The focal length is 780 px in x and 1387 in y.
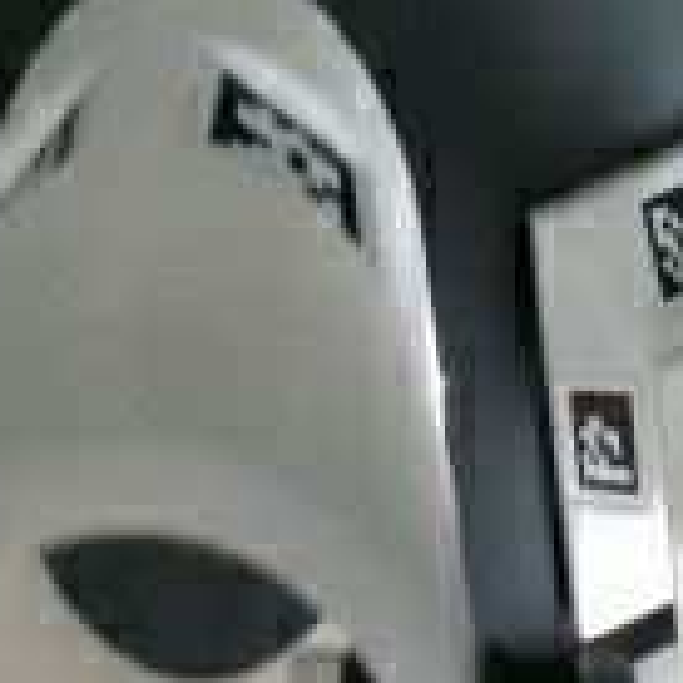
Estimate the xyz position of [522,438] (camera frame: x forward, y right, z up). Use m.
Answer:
(0.257, 0.060, -0.018)

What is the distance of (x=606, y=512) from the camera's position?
242mm

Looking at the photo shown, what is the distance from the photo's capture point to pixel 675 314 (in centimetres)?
22.4

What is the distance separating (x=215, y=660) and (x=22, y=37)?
12.4cm

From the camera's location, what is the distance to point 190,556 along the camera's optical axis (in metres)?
0.260

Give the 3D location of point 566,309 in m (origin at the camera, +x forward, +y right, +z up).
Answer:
(0.235, 0.069, 0.006)

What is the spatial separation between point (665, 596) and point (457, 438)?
0.239ft

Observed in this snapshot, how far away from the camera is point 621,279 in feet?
0.753

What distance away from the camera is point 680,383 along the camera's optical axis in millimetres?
188

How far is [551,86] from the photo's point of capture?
0.240 metres

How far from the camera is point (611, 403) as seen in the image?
0.763 feet

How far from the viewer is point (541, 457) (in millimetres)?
258

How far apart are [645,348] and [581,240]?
26mm

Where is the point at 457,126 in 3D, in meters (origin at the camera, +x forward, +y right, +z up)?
(0.241, 0.036, 0.038)

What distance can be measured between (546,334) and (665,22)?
67mm

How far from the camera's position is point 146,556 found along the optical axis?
26.0cm

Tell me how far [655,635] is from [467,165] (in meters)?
0.114

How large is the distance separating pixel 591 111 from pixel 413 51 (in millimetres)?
58
